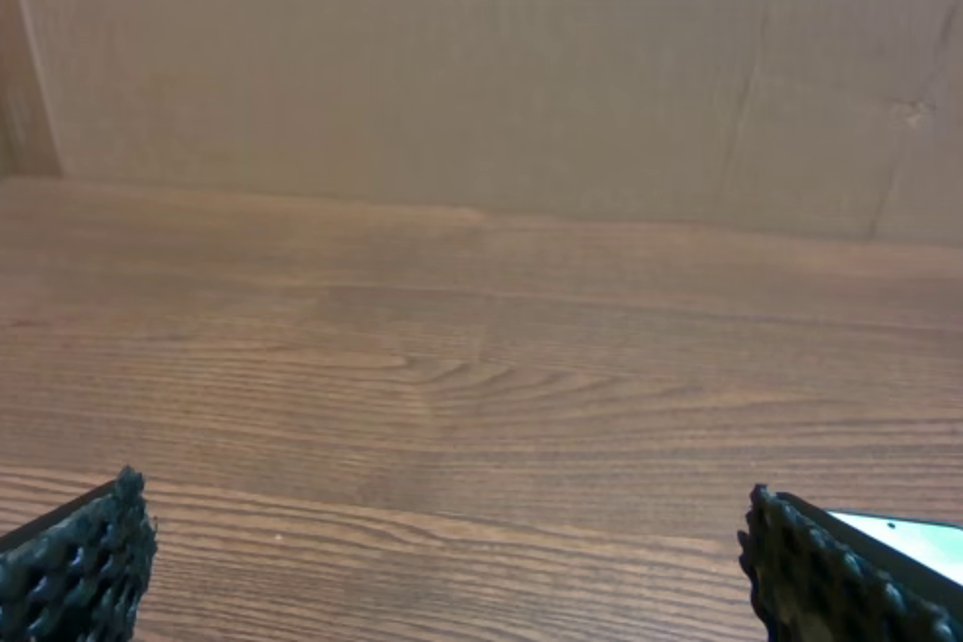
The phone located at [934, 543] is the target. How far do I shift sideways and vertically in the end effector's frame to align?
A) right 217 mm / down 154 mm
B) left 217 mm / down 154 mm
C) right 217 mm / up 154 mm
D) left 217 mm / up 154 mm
A
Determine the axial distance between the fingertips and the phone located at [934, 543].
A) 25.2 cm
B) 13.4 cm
B
